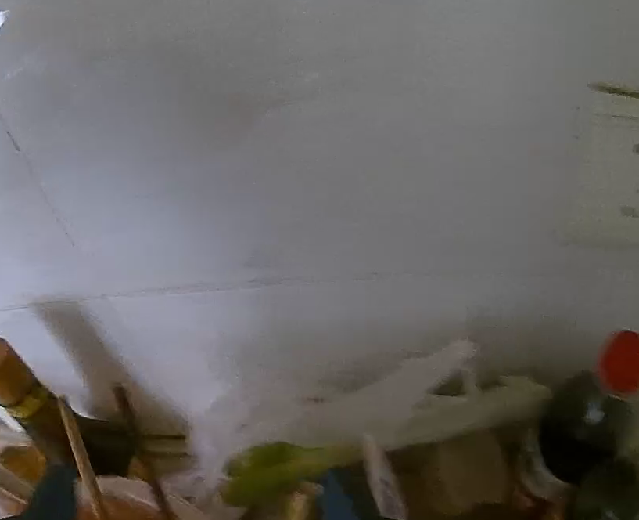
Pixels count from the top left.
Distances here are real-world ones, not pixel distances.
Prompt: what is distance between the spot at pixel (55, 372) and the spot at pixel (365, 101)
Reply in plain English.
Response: Straight-line distance, the spot at pixel (55, 372) to the spot at pixel (365, 101): 239 mm.

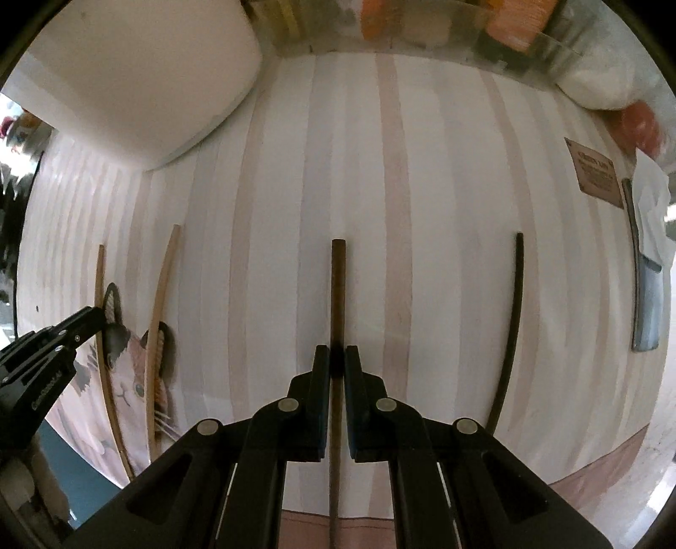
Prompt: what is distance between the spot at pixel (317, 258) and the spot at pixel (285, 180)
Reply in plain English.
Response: Straight-line distance, the spot at pixel (317, 258) to the spot at pixel (285, 180): 40 mm.

